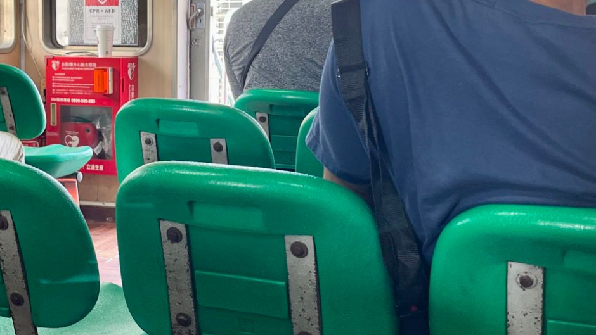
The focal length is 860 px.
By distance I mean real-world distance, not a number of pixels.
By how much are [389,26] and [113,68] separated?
415cm

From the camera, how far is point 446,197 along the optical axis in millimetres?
1149

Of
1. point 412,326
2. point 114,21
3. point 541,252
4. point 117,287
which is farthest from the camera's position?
point 114,21

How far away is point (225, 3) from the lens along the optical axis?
579 cm

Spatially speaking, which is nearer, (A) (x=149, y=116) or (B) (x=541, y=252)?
(B) (x=541, y=252)

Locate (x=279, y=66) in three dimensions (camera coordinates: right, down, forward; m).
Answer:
(-0.06, -0.32, 2.72)

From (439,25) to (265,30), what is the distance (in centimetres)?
164

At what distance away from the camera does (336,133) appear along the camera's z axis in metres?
1.20

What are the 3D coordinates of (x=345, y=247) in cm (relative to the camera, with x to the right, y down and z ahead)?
(6, 10, 110)

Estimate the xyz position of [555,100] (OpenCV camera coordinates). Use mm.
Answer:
(307, -83, 1086)

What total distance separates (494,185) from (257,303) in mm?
341

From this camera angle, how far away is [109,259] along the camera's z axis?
4180mm

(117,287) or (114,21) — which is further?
(114,21)

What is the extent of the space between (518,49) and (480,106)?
0.27ft

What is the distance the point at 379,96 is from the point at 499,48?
0.53 feet

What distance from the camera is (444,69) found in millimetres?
1114

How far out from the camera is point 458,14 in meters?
1.11

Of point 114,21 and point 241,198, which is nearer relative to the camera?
point 241,198

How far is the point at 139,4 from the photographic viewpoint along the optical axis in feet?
17.2

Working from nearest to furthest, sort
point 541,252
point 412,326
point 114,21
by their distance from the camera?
point 541,252 → point 412,326 → point 114,21

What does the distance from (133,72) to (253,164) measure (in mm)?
3338

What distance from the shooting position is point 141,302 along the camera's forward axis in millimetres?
1207

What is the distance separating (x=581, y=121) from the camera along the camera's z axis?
3.56ft
